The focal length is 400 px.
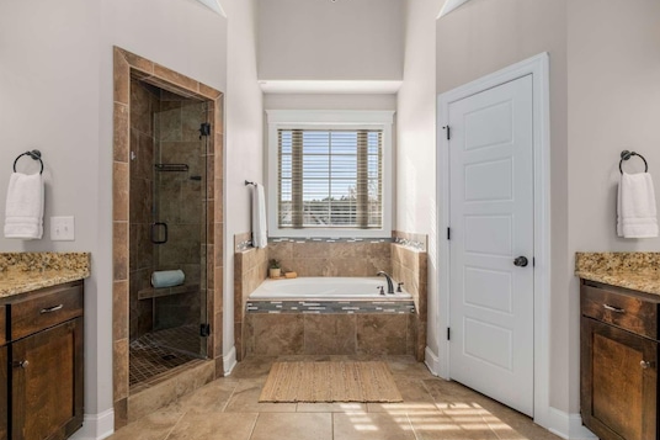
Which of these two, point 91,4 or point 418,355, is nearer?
point 91,4

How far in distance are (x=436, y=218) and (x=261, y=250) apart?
2.00m

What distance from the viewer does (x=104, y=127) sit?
2.22 m

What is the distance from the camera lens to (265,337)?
11.5ft

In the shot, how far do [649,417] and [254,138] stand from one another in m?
3.71

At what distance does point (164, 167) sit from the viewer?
154 inches

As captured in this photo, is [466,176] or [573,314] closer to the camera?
[573,314]

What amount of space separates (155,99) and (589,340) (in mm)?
4011

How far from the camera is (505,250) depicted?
8.40 feet

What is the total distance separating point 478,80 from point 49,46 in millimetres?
2595

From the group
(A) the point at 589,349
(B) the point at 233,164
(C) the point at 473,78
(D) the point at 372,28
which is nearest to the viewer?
(A) the point at 589,349

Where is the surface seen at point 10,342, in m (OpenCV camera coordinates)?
(-1.37, 0.52, 1.73)

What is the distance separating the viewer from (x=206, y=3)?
9.54 feet

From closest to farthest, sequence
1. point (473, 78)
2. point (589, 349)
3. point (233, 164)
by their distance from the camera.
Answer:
point (589, 349) → point (473, 78) → point (233, 164)

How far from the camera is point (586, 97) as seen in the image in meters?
2.21

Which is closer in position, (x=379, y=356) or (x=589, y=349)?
(x=589, y=349)

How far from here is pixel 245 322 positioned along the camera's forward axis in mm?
3497

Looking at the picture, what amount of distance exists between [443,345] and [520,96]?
6.00 feet

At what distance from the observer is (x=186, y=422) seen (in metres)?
2.42

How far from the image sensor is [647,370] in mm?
1760

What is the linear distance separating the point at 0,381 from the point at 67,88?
149cm

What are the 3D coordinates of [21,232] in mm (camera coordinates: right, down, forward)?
(-1610, 64, 2105)

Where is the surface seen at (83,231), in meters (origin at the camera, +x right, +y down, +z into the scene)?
(-1.35, 0.06, 2.21)
